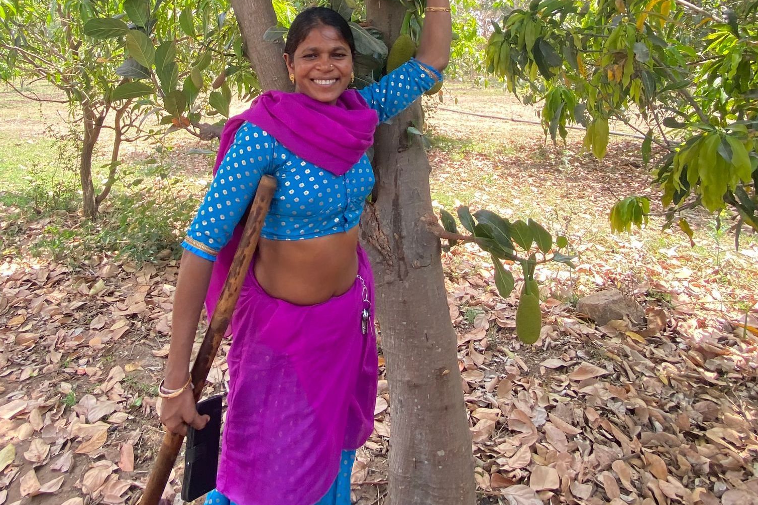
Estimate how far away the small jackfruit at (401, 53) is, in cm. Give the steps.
Edges: (385, 68), (417, 45)
Real span ≈ 8.9 cm
Span in pixels = √((417 − 385)² + (68 − 45)²) = 39 px
Focal length ≈ 630 px
Distance from the camera = focal length × real span / span in pixels = 630 × 8.9 / 39 = 143.8 cm
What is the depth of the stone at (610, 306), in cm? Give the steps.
Edges: (575, 309), (643, 308)
Real span ≈ 32.3 cm
Span in pixels = √((643 − 575)² + (309 − 308)²) = 68 px
Distance from the camera = focal length × real span / span in pixels = 630 × 32.3 / 68 = 299.2 cm
